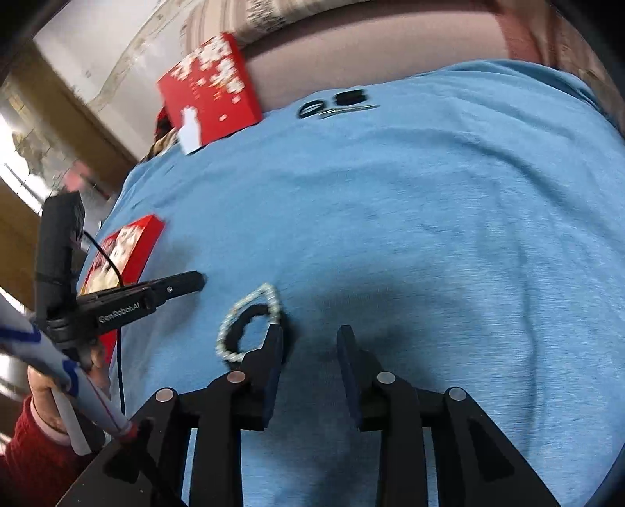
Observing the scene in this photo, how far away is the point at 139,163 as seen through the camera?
66.6 cm

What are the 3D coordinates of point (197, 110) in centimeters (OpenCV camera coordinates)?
(-25.0, -35.7, 40.9)

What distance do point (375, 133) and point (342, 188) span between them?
8.8cm

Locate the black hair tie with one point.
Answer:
(254, 324)

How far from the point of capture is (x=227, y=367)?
158mm

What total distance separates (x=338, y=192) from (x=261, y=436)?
0.196m

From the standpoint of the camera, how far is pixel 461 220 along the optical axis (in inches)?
5.37

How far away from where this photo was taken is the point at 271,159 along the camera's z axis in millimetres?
278

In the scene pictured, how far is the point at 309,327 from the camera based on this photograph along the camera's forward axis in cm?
14.9

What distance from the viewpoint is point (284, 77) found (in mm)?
396

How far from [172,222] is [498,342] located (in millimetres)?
402

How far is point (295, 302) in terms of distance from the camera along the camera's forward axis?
0.164 m

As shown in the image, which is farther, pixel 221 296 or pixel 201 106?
pixel 201 106

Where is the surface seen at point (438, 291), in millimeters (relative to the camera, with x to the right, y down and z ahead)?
(75, 13, 124)

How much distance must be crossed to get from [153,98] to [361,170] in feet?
3.842

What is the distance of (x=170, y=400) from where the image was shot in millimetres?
60

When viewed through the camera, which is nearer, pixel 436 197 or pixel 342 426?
pixel 342 426

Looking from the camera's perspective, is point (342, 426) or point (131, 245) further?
point (131, 245)
